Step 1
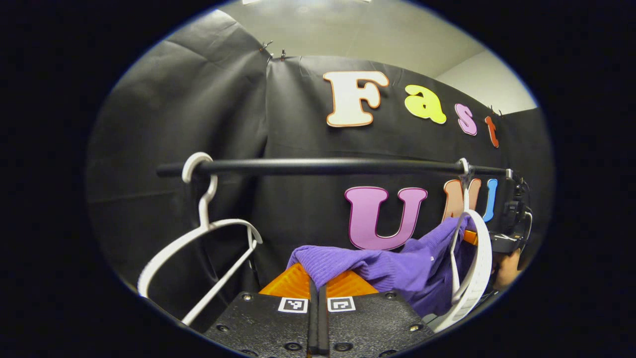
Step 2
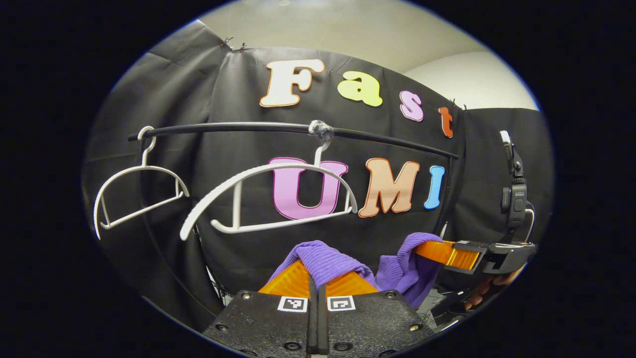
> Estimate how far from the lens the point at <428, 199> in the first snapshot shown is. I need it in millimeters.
499
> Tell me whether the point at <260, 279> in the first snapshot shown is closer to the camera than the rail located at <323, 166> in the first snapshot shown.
no
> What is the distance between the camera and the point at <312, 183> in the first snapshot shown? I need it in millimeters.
521
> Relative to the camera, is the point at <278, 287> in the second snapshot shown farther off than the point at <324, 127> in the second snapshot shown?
no
